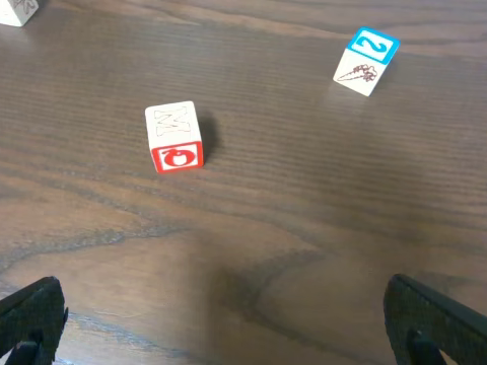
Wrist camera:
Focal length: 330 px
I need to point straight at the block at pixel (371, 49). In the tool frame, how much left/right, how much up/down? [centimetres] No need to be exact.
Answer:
10 right; 6 up
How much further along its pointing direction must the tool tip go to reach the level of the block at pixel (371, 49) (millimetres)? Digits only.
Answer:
168
